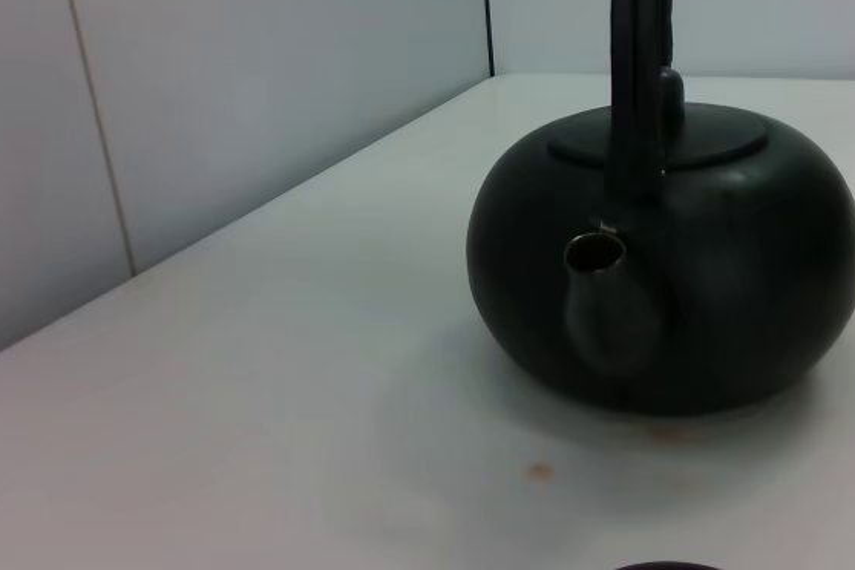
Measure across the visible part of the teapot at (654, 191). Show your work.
Actual size: about 11.7 cm
Endpoints: (483, 317), (759, 115)
Size in the image = sqrt((759 - 483)^2 + (317 - 115)^2) = 342 px
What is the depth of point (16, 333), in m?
0.433
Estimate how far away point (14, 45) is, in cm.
41.5
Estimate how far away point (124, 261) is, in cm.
48.2
